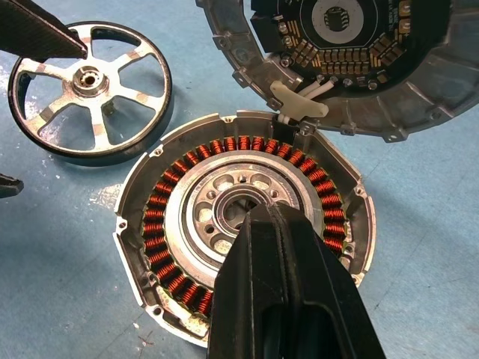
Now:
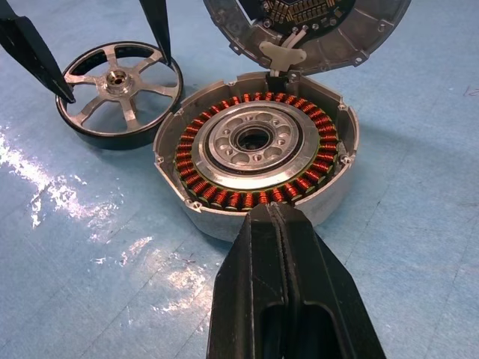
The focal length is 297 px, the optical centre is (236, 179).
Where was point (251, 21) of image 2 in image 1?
[266, 54]
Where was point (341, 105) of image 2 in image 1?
[359, 186]
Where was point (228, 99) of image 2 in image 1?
[221, 139]
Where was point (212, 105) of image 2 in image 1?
[201, 143]
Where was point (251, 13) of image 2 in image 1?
[266, 45]
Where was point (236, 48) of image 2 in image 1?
[240, 79]
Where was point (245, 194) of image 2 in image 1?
hidden
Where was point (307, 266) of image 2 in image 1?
on the gripper
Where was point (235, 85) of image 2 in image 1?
[232, 122]
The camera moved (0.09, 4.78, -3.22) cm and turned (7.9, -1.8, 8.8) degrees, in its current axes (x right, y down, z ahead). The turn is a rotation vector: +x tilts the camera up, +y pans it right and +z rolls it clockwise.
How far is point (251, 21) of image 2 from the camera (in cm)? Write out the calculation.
Match in image 1: (266, 54)
Lens distortion: small
Without the rotation = (266, 54) rotated by (-7.9, 1.8, -8.8) degrees = (258, 96)
Shift in y = 96 - 21 = 75 px
Pixels from centre = 96 - 179 = -83 px
Depth = (focal length * move down - pixels from centre * move ahead) / shift = (297 * 4.78 - (-83) * (-3.22)) / 75 = (1419.66 - 267.26) / 75 = 1152.4 / 75 = 15.4 cm
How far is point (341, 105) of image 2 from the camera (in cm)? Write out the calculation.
Match in image 1: (359, 186)
Lens distortion: small
Without the rotation = (359, 186) rotated by (-7.9, 1.8, -8.8) degrees = (374, 207)
Shift in y = 207 - 105 = 102 px
Pixels from centre = 207 - 179 = 28 px
Depth = (focal length * move down - pixels from centre * move ahead) / shift = (297 * 4.78 - 28 * (-3.22)) / 102 = (1419.66 - (-90.16)) / 102 = 1509.82 / 102 = 14.8 cm
